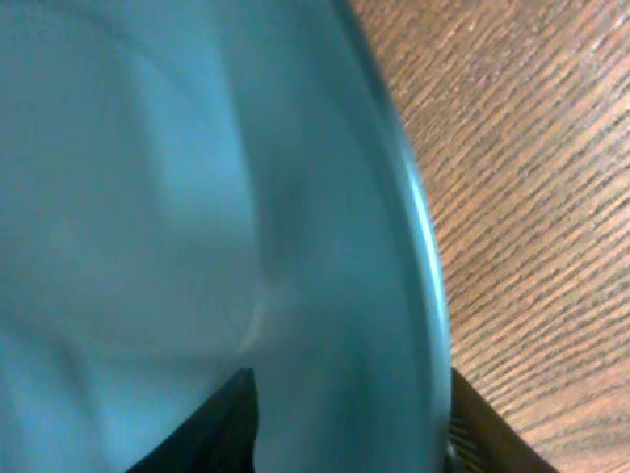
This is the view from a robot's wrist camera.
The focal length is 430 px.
(1) Pixel [478, 113] is how far from the camera?
Solution: That's 8.2 centimeters.
(2) Verify: pixel [75, 20] has smaller depth from the camera than pixel [263, 365]. Yes or no?
Solution: yes
(3) What's the camera's distance to pixel [118, 103]?
Solution: I'd estimate 9.7 centimeters.
(4) Say the depth of pixel [399, 360].
Solution: Maybe 9.6 centimeters.
(5) Could you estimate how far pixel [407, 297] is from the camera?
Solution: The camera is 9.2 centimeters from pixel [407, 297].
(6) Distance of pixel [454, 100] from the lens?
Solution: Pixel [454, 100] sits about 8.2 centimeters away.
